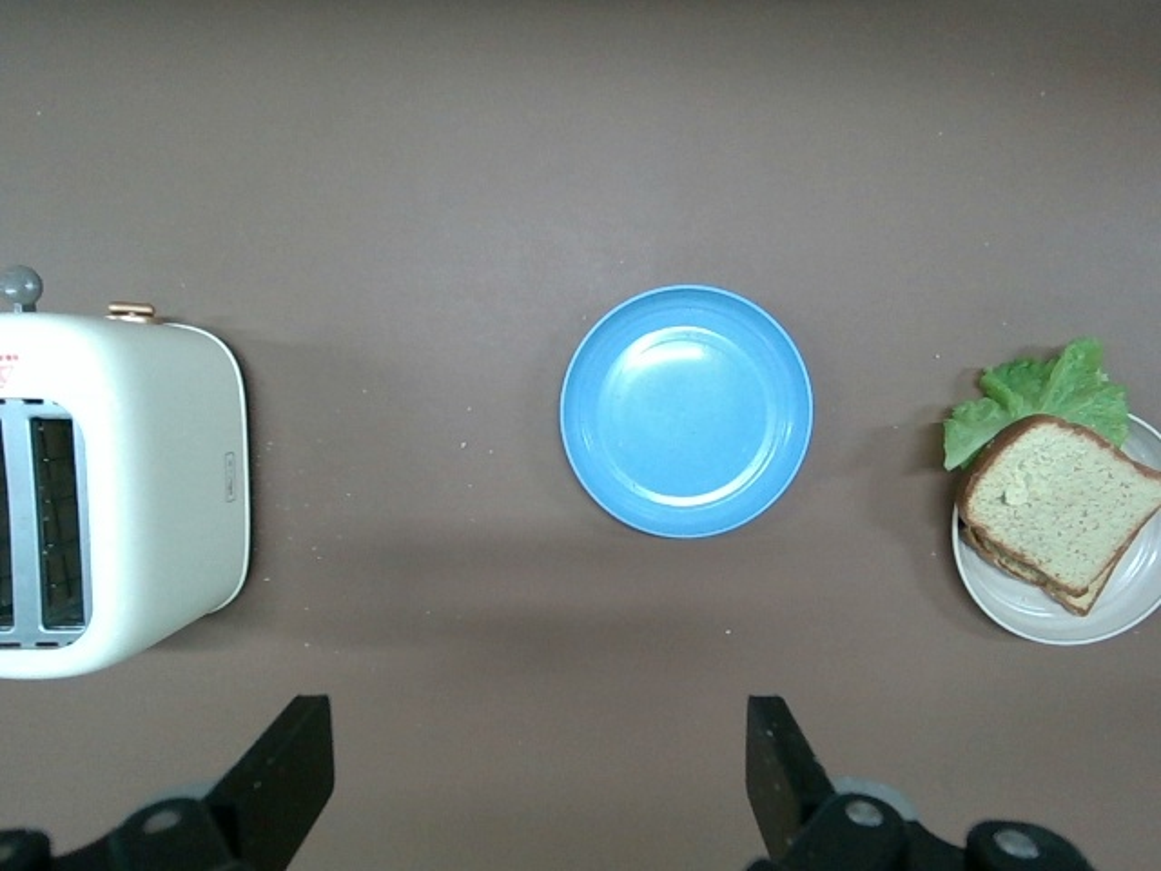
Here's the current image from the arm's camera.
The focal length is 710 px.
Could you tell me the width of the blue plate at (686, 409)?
Around 19.9 centimetres.
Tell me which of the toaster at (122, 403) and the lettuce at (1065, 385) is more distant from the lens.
The lettuce.
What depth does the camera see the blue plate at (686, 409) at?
Around 56.9 centimetres.
